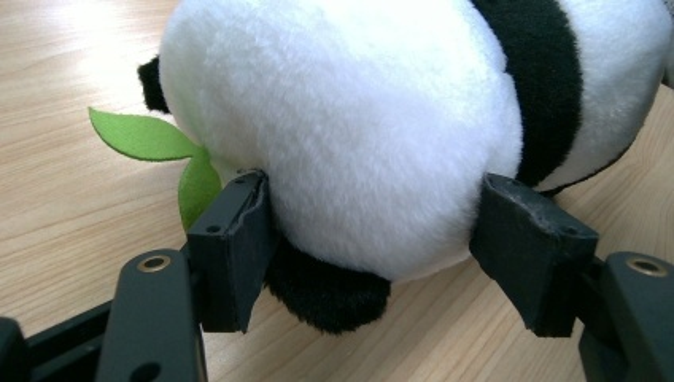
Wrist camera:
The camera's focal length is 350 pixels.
Operator: Compute the depth of the green felt leaf near (x=143, y=137) in camera coordinates. Measure in mm.
Robot: I'd estimate 127 millimetres.
Operator: Estimate the true distance between the spot at pixel (x=333, y=272) and the panda near (x=358, y=136). Measure in mm.
Robot: It's about 37 millimetres.
Operator: How far does the spot at pixel (x=231, y=298) lie from the point of view of this shot (mm)?
Robot: It's 70 millimetres away.
